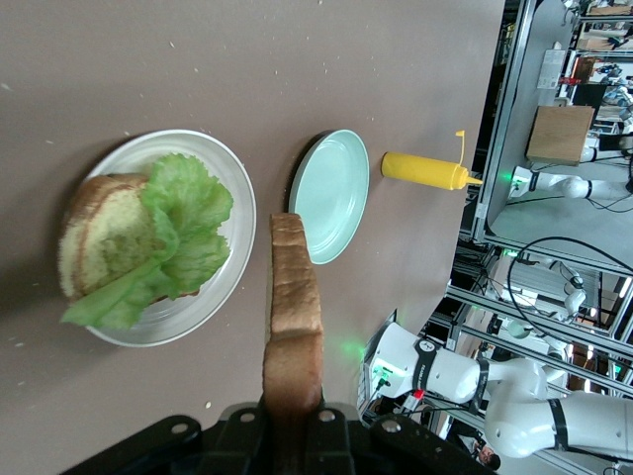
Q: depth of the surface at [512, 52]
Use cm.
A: 165.9cm
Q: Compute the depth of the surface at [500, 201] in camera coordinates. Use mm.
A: 2294mm
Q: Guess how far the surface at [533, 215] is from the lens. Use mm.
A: 2365mm
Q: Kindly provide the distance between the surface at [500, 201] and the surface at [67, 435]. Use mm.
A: 2396mm
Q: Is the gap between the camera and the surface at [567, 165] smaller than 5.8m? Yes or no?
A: Yes
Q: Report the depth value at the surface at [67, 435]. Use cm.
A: 32.8cm
